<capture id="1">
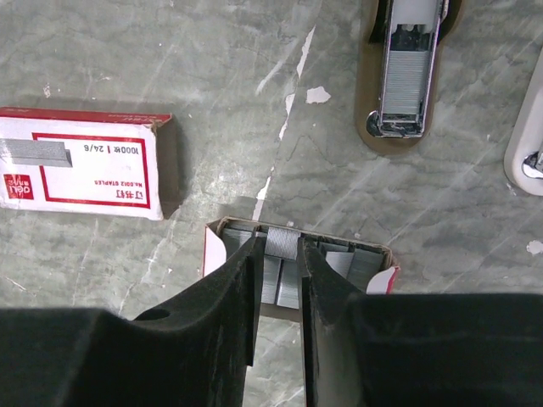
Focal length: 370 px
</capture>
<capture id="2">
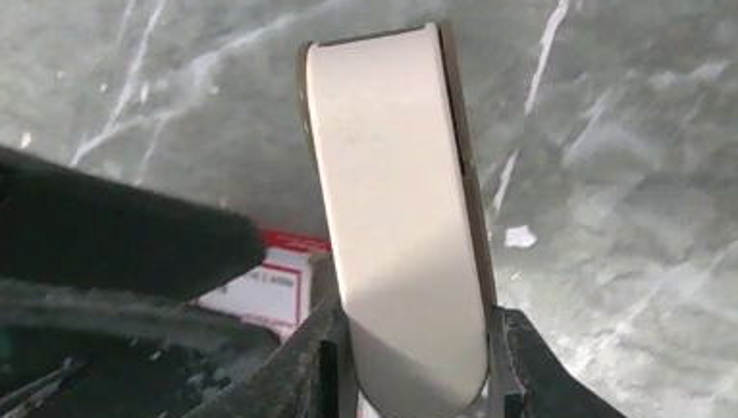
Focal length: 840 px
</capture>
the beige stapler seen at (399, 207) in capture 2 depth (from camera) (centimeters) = 13.4
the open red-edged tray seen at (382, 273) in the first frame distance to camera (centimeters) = 14.6
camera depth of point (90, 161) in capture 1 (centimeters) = 14.0
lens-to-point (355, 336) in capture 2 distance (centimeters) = 13.5
